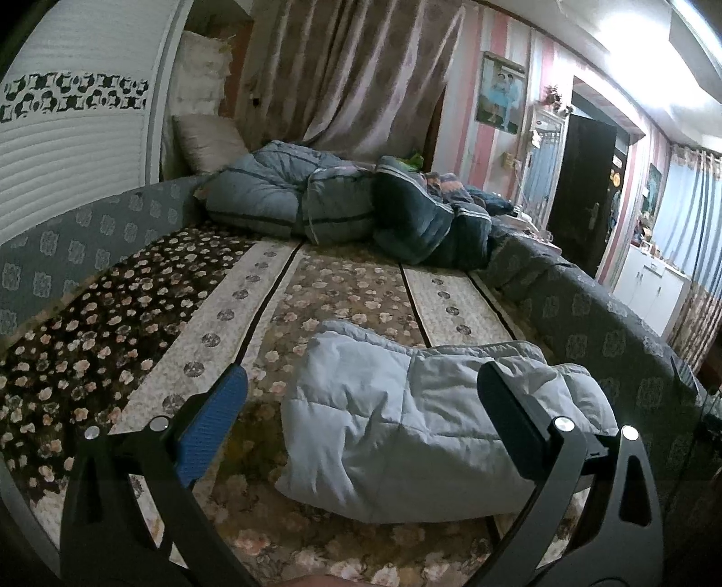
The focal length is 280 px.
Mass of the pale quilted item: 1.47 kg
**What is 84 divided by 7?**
12

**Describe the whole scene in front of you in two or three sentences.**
A pale grey quilted item lies on a wide surface with a floral cover, just beyond two dark gripper fingers. Bulky blue-grey bedding is heaped at the far end, in front of patterned curtains. To the right are a pink and white striped wall with a framed picture, a dark door, a white cabinet and more curtains.

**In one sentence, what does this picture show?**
It shows a room seen past a gripper's two fingers, with a pale quilted item on a floral-covered surface and a pile of bedding behind it.

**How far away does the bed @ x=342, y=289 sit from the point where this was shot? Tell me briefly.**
It's 85 cm away.

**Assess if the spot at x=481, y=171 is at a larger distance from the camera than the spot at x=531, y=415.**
yep

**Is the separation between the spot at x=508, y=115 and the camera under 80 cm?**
nope

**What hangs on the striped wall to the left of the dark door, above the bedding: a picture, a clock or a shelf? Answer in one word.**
Picture

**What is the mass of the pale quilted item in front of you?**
1.47 kg

